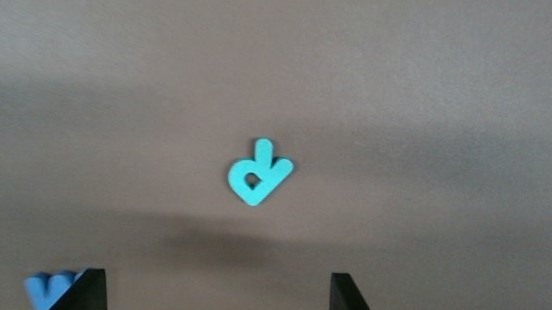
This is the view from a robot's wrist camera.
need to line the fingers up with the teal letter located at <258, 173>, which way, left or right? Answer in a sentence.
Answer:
To line up with the teal letter located at <258, 173>, the gripper must shift right.
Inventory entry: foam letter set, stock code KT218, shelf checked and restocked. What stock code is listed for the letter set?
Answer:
The listed stock code is KT218.
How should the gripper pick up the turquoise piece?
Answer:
Close the fingers gently on its opposite edges, since it looks thin and lies flat.
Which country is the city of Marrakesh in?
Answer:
Morocco
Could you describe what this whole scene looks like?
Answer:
A small turquoise, letter-like piece lies on a plain grey-brown surface with soft shadows across it. Part of a blue piece shows at the lower left, next to one of two dark gripper tips at the bottom edge.
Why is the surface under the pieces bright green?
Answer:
It isn't green; it's grey-brown.
